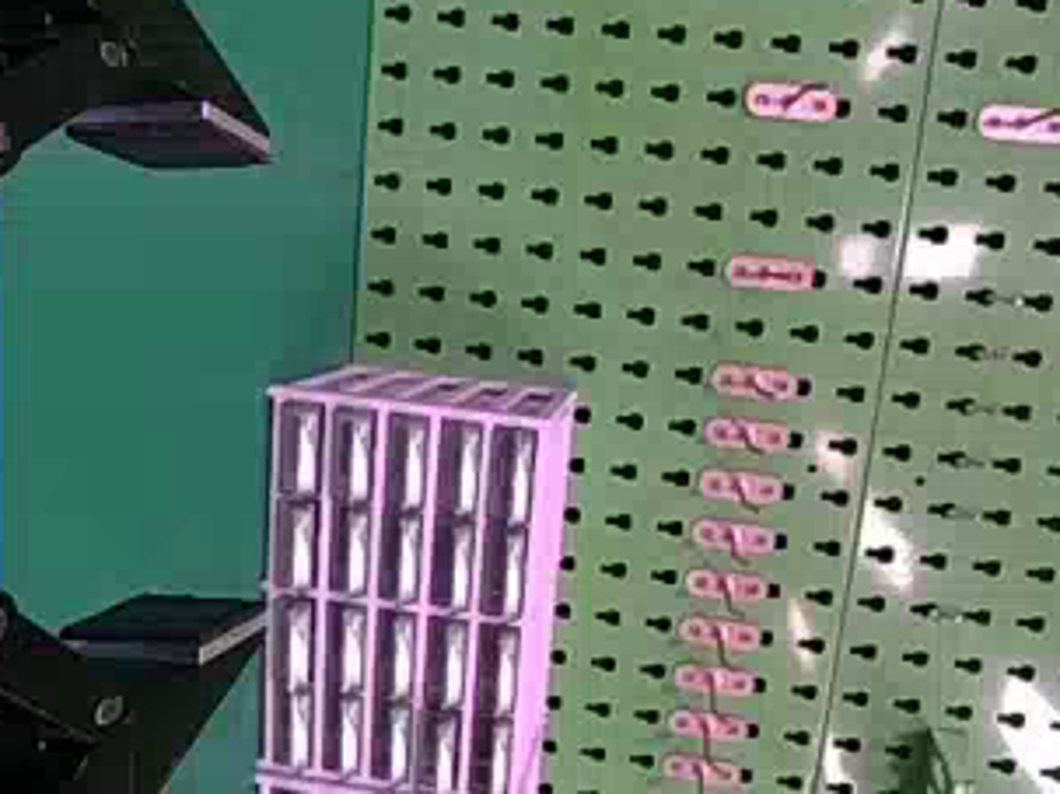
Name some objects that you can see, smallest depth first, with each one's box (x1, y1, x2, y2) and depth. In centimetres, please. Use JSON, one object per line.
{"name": "pink pegboard hook", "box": [745, 80, 840, 122], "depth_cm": 65.7}
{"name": "pink pegboard hook", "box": [724, 255, 822, 290], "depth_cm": 68.6}
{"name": "pink pegboard hook", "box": [710, 364, 808, 402], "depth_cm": 70.0}
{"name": "pink pegboard hook", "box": [703, 416, 791, 455], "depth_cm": 70.8}
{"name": "pink pegboard hook", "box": [700, 469, 787, 507], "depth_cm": 71.4}
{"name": "pink pegboard hook", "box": [693, 518, 784, 560], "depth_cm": 72.0}
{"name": "pink pegboard hook", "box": [686, 570, 773, 605], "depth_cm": 72.6}
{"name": "pink pegboard hook", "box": [679, 616, 766, 654], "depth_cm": 73.6}
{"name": "pink pegboard hook", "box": [675, 665, 759, 700], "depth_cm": 74.3}
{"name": "pink pegboard hook", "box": [668, 710, 756, 742], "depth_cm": 74.8}

